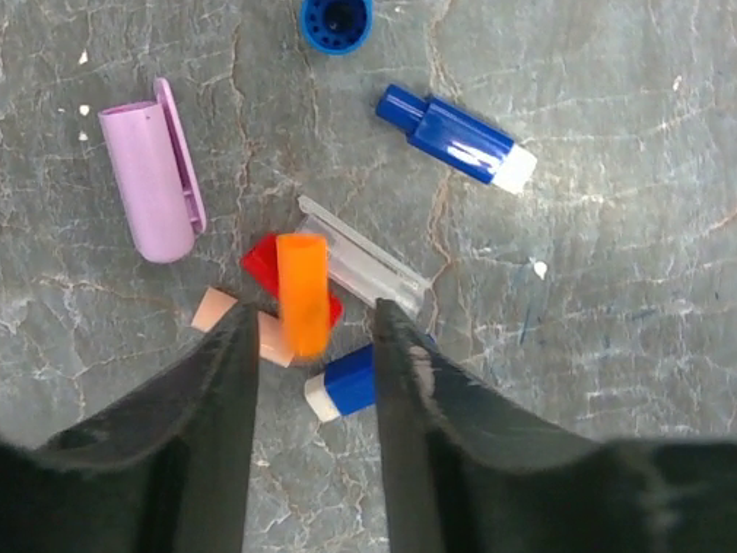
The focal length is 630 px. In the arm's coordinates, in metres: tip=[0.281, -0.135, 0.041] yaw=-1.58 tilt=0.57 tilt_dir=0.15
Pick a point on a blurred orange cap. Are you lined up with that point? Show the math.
Blurred orange cap: at (301, 295)
Where the gripper would land: (317, 303)
Error right in the image ~ -0.004 m
Error up in the image ~ 0.002 m
Image right, in the arm's axes = (cos(yaw), sin(yaw)) = (cos(-1.58), sin(-1.58)) = (-0.009, -1.000)
Image up, in the arm's axes = (-sin(yaw), cos(yaw)) = (1.000, -0.009)
Move = error right * image right + error up * image up = -0.004 * (-0.009, -1.000) + 0.002 * (1.000, -0.009) = (0.002, 0.004) m
Target = tip + move = (0.281, -0.135) + (0.002, 0.004) = (0.283, -0.131) m
Distance to move = sqrt(0.002**2 + 0.004**2) = 0.004 m
Lined up (within 0.02 m)? 0.004 < 0.02, so yes
